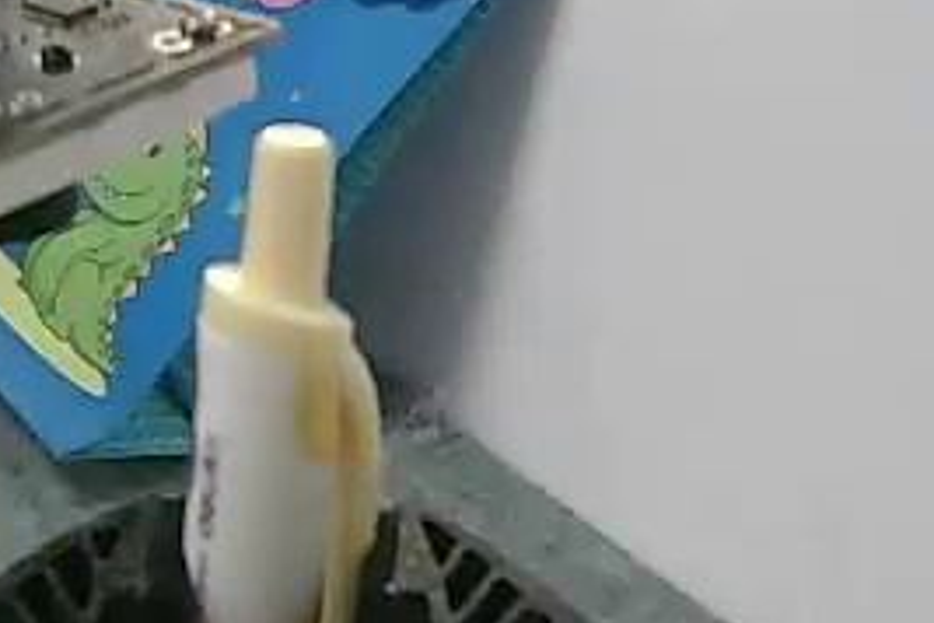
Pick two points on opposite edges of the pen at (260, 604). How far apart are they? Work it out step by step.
Real size: about 1.2 cm
Edges: (199, 601), (356, 611)
Size in pixels = sqrt((356 - 199)^2 + (611 - 601)^2) = 157 px
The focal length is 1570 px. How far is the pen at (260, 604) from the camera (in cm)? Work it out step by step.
Distance from the camera = focal length * real size / size in pixels = 1570 * 1.2 / 157 = 12.0 cm
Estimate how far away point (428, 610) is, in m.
0.113
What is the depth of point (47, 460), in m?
0.555
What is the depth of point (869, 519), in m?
0.521
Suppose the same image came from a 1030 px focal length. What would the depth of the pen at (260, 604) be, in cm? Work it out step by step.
Distance from the camera = focal length * real size / size in pixels = 1030 * 1.2 / 157 = 7.9 cm
